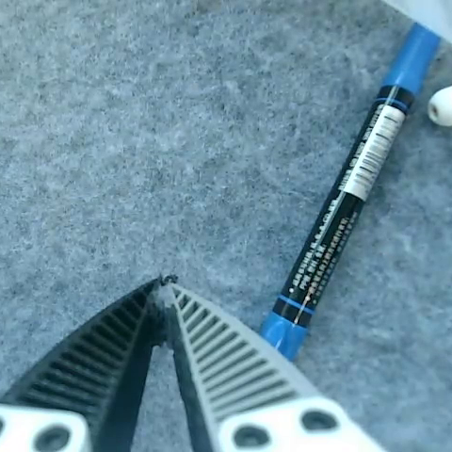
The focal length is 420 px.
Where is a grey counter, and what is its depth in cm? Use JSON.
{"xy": [17, 113], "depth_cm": 15.9}
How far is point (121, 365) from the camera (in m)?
0.094
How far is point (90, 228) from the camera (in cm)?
14.9
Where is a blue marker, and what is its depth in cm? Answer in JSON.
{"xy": [346, 202], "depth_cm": 13.2}
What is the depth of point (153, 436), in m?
0.135
